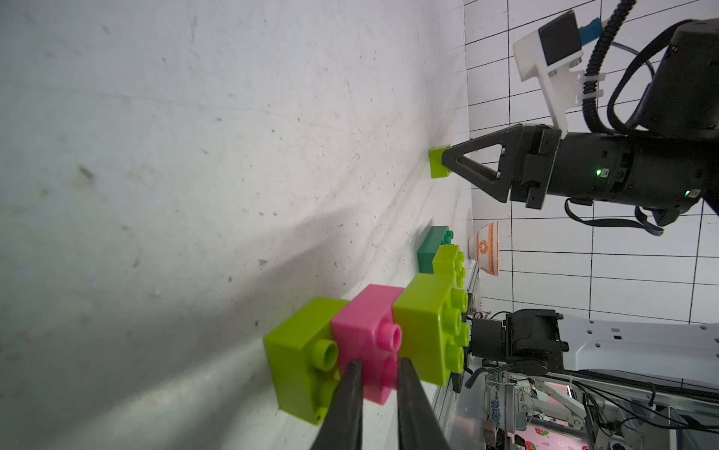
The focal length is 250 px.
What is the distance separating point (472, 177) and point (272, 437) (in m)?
0.255

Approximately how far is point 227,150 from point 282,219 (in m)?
0.031

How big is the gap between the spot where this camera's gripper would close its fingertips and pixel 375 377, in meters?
0.005

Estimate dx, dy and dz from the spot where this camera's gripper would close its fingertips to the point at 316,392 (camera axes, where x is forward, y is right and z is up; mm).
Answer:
(-4, -18, -6)

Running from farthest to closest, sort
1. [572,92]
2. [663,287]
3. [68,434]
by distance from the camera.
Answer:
[663,287]
[572,92]
[68,434]

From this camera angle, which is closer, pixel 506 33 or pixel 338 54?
pixel 338 54

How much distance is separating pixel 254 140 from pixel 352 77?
83 millimetres

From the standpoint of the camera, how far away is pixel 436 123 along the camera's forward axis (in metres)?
0.326

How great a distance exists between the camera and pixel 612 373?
1.155ft

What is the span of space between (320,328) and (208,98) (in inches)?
3.14

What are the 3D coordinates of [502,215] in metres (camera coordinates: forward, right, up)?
(0.656, 0.351, 0.025)

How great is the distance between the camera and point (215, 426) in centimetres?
7.8

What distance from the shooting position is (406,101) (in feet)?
0.743

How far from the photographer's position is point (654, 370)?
0.322 meters

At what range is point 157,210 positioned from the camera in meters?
0.064

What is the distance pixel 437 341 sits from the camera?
97mm

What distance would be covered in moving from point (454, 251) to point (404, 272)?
50 millimetres

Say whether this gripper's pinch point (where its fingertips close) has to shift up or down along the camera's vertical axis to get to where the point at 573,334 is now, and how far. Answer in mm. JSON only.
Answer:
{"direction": "down", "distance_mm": 100}

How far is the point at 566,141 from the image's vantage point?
22.6cm

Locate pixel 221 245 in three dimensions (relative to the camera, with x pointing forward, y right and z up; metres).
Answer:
(0.079, -0.045, -0.006)

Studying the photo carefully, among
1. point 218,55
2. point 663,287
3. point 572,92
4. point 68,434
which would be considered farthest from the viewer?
point 663,287

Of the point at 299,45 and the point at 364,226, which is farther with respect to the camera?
the point at 364,226

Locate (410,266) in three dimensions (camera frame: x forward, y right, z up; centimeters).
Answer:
(23.3, 4.0, -3.6)

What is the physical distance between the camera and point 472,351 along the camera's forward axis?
43.7cm

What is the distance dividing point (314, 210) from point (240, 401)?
0.237 feet

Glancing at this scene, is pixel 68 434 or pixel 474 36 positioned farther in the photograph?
pixel 474 36

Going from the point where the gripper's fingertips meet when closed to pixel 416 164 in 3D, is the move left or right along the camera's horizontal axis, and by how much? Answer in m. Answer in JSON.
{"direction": "right", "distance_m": 0.049}
